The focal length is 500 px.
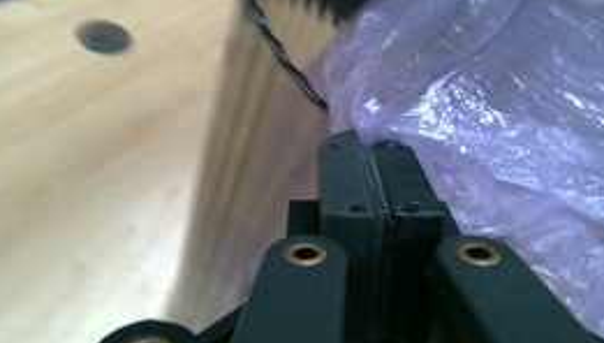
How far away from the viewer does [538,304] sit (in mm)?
60

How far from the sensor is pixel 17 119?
390 mm

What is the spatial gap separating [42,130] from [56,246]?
10.3 cm

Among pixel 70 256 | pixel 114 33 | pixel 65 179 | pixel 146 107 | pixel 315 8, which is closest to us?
pixel 315 8

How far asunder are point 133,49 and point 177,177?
15.4cm

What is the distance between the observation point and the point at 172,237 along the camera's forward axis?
0.372 metres

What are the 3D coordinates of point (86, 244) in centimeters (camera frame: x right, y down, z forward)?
(-14.7, 4.9, 34.8)

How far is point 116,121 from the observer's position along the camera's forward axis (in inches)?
16.55

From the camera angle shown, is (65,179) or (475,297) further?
(65,179)

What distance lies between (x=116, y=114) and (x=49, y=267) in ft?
0.476

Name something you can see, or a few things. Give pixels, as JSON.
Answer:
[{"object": "thin translucent purple plastic bag", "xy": [568, 100]}]

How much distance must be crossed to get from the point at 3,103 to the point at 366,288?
402 millimetres

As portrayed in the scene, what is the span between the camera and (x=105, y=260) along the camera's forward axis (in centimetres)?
34.6

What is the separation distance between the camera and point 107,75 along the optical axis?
1.468 feet

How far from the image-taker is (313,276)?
0.067m

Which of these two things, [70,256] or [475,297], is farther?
[70,256]

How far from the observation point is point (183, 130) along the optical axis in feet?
1.436

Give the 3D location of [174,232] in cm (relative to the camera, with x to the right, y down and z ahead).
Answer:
(-9.4, 4.5, 37.6)
